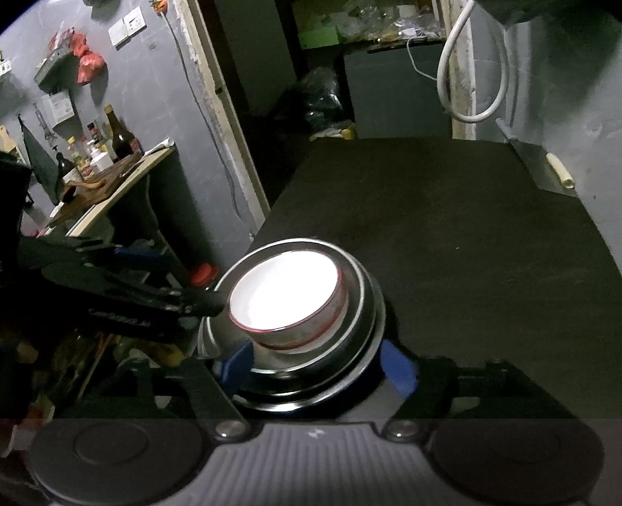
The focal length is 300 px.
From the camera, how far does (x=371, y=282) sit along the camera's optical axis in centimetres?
24.6

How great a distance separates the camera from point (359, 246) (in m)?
0.341

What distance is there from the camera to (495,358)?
203mm

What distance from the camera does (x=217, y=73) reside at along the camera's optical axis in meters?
0.794

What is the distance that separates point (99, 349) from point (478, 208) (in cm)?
118.2

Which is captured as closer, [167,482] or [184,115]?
[167,482]

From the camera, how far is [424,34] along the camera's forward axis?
35.09 inches

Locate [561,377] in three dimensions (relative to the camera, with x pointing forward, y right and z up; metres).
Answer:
(0.165, 0.214, -0.101)

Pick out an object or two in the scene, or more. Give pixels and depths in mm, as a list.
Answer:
- steel bowl (355, 310): 208 mm
- steel plate (314, 397): 191 mm

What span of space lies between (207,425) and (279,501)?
0.027 m

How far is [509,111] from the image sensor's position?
0.563 metres

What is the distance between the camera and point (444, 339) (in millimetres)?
231

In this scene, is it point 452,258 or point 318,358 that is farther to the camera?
point 452,258

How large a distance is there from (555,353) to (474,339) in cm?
8.4

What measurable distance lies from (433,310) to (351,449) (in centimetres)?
23.3

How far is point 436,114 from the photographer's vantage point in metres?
1.000

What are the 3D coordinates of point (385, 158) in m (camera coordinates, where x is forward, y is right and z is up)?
(0.488, 0.129, 0.167)
